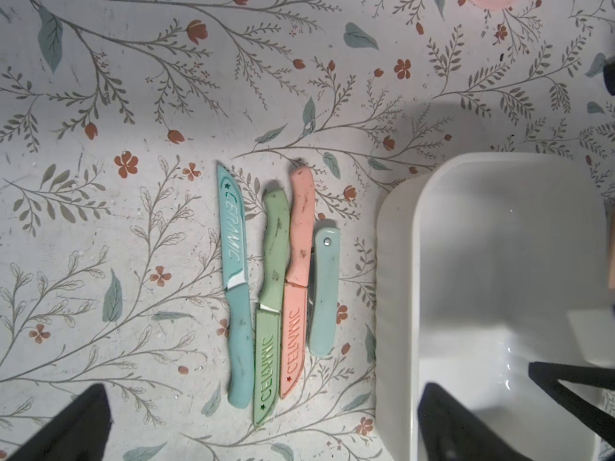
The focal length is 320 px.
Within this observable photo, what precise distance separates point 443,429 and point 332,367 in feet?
0.624

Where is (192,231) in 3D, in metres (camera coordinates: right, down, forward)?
(-0.087, 0.001, 0.226)

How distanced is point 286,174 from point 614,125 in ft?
1.132

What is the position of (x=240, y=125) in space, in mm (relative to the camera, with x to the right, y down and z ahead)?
(-52, -75, 234)

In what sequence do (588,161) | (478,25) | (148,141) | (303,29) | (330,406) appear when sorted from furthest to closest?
(588,161)
(478,25)
(330,406)
(303,29)
(148,141)

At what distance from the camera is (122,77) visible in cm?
20.3

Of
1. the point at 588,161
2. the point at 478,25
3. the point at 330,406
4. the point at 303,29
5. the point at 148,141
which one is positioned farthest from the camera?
the point at 588,161

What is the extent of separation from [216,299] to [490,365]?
10.13 inches

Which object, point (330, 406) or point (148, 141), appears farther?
point (330, 406)

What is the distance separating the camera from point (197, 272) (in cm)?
22.9

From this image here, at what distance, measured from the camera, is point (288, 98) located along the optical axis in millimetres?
246

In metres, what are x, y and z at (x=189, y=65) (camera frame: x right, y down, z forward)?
(-0.087, -0.114, 0.218)

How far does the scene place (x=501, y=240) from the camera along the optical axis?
0.318m

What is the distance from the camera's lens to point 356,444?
282 mm

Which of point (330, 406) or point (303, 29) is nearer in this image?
point (303, 29)

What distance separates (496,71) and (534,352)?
240mm

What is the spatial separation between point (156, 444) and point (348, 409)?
15.4cm

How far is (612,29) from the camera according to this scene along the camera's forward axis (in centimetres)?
35.4

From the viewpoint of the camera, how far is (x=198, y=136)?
0.734 feet

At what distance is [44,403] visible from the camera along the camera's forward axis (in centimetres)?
19.8

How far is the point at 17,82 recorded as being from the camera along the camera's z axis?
18.1 cm

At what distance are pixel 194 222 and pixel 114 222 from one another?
55 mm

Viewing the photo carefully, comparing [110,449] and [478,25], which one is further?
[478,25]
